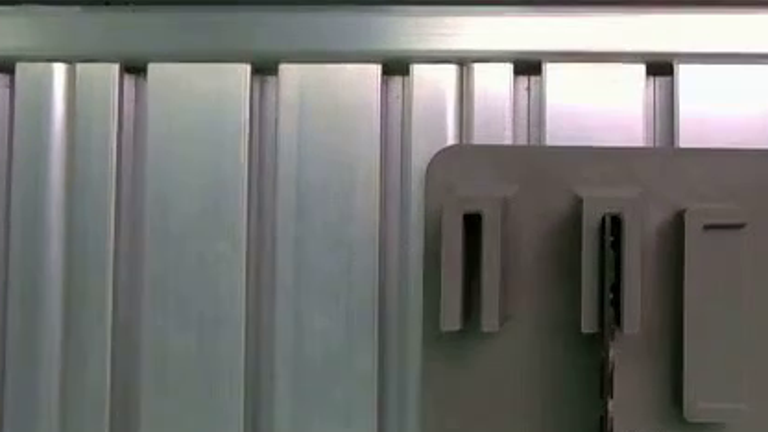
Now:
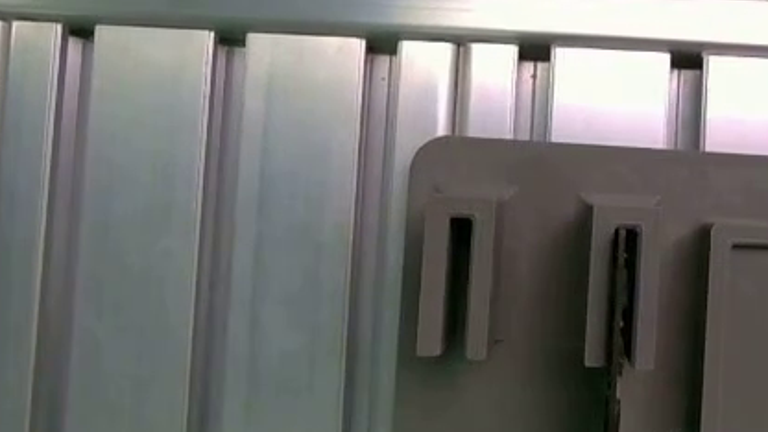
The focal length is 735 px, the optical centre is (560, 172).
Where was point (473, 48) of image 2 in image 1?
[475, 67]
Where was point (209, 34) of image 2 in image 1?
[245, 66]
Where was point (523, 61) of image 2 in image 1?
[518, 76]
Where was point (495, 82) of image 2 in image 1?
[495, 95]
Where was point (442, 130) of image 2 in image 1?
[451, 139]
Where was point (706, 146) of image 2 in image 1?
[679, 142]
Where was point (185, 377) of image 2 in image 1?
[240, 362]
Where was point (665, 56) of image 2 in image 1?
[641, 66]
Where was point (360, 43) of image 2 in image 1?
[377, 67]
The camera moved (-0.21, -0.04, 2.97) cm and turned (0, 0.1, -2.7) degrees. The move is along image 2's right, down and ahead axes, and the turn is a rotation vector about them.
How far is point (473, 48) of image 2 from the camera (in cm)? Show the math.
In image 1: (475, 67)
Lens distortion: small
Without the rotation = (475, 67) rotated by (0, -0.1, 2.7) degrees = (479, 63)
Parallax in y = 63 - 48 = 15 px
Pixels from centre = 63 - 172 = -109 px
Depth = (focal length * move down - pixels from centre * move ahead) / parallax = (735 * (-0.04) - (-109) * 2.97) / 15 = (-29.4 - (-323.73)) / 15 = 294.33 / 15 = 19.6 cm
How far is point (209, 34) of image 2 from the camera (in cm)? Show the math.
In image 1: (245, 66)
Lens distortion: small
Without the rotation = (245, 66) rotated by (0, -0.1, 2.7) degrees = (249, 51)
Parallax in x = 249 - 209 = 40 px
Pixels from centre = 249 - 560 = -311 px
Depth = (focal length * move right - pixels from centre * move ahead) / parallax = (735 * (-0.21) - (-311) * 2.97) / 40 = (-154.35 - (-923.67)) / 40 = 769.32 / 40 = 19.2 cm
